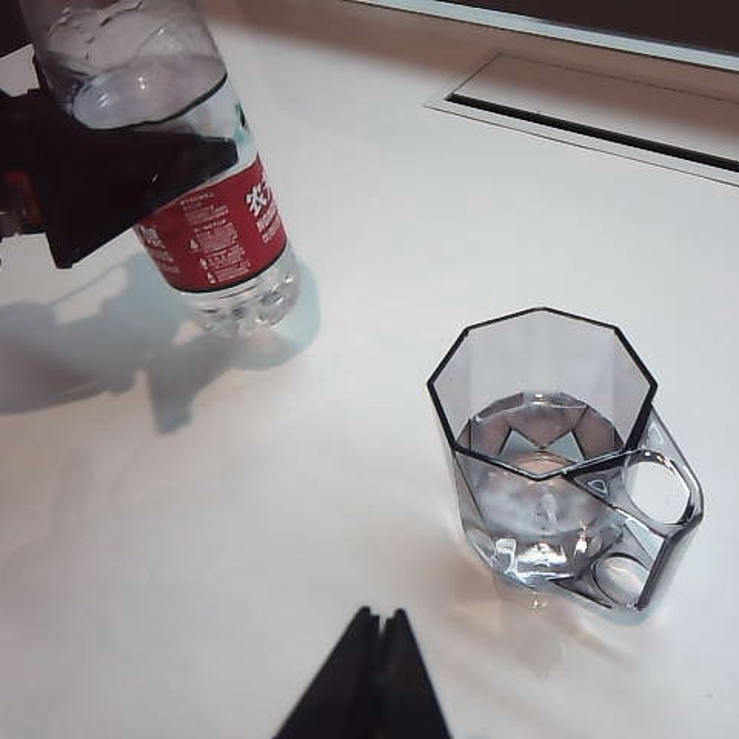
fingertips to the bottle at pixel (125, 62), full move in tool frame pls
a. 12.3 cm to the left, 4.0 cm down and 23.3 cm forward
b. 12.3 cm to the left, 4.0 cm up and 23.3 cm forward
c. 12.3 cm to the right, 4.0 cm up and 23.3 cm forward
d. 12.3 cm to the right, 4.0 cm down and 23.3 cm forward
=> b
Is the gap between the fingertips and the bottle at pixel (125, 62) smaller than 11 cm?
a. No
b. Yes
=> a
